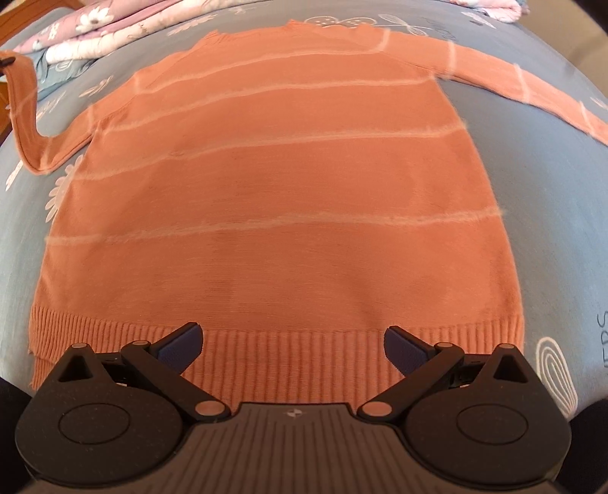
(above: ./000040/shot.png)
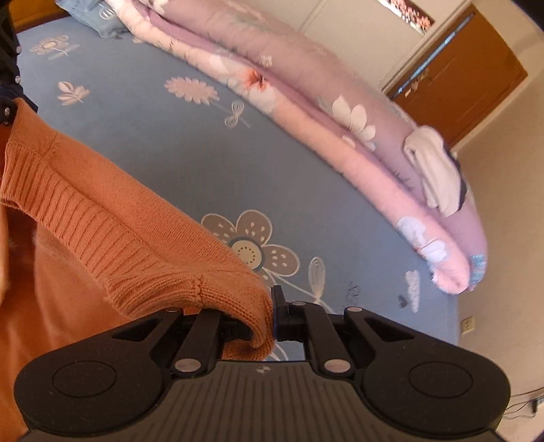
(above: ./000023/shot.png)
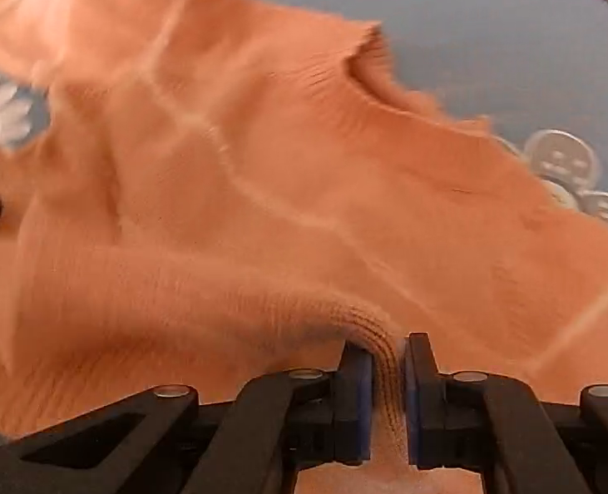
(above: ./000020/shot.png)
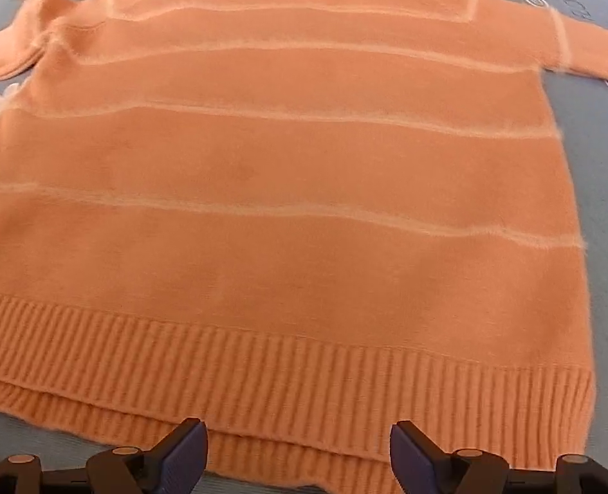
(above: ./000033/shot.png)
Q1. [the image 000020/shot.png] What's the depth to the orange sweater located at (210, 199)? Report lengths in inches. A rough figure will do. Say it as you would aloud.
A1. fifteen inches

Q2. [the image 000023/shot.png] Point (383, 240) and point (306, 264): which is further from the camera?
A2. point (383, 240)

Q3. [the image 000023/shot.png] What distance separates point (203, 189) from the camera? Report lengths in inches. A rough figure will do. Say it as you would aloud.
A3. seventeen inches

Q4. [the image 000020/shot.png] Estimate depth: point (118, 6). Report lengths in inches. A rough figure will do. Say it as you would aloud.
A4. eighteen inches

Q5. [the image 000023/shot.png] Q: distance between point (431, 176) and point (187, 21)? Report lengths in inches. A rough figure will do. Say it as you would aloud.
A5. thirty-two inches

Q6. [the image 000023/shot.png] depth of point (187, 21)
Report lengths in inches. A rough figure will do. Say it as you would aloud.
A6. twenty-one inches

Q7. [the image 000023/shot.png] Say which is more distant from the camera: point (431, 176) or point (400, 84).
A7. point (400, 84)

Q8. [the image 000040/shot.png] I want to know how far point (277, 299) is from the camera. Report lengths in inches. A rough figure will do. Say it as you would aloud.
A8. seven inches

